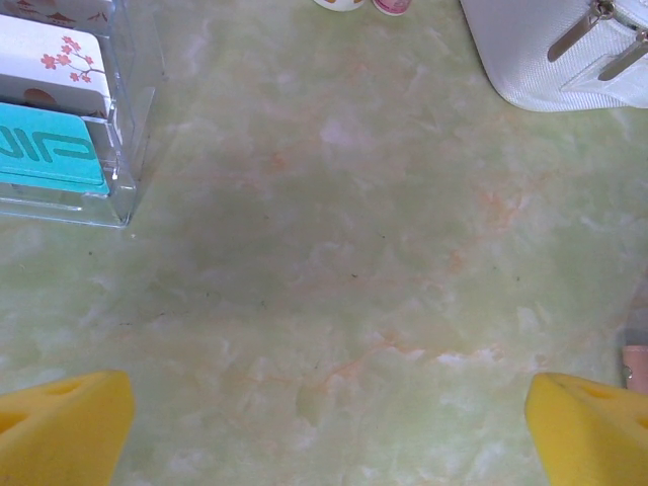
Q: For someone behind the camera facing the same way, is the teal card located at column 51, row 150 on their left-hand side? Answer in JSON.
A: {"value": "yes"}
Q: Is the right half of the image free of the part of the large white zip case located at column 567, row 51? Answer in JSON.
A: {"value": "no"}
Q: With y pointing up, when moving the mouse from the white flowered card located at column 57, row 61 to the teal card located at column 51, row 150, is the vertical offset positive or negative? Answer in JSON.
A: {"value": "negative"}
